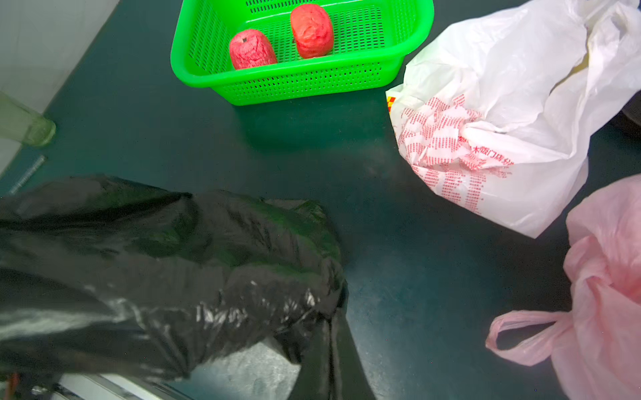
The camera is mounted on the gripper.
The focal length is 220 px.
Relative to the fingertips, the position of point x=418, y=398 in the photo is lower.
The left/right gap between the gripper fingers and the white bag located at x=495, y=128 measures 7.5 inches to the right.
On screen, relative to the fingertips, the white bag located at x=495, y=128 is higher.
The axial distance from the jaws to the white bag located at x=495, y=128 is 7.8 inches.
